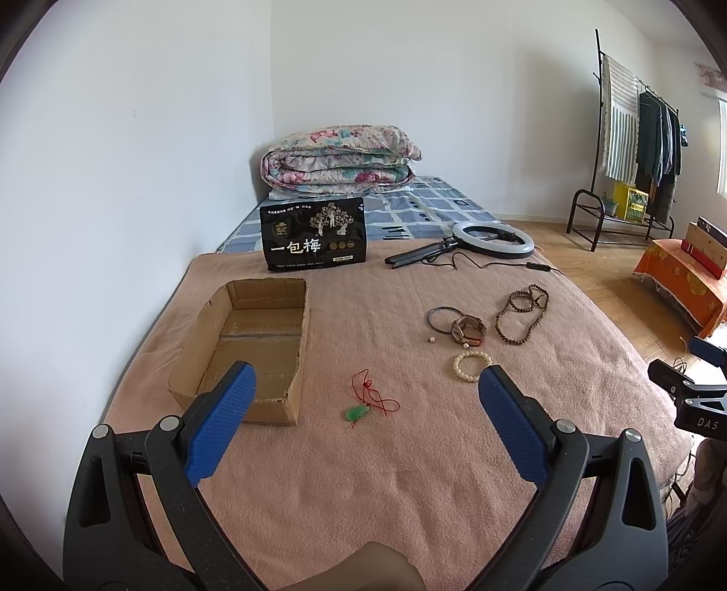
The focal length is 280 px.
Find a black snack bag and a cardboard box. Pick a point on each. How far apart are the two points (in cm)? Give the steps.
Black snack bag: at (304, 234), depth ≈ 61.1 cm
Cardboard box: at (253, 321), depth ≈ 47.6 cm
Offset in the image plane ≈ 19.0 cm
Depth offset = 61.1 - 47.6 = 13.5 cm
Total distance = √(offset in the image plane² + depth offset²) = √(19.0² + 13.5²) = 23.3 cm
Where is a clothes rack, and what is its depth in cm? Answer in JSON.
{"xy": [596, 214], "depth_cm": 141.3}
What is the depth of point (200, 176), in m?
0.695
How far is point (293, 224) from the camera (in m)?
0.600
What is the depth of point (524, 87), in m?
1.348
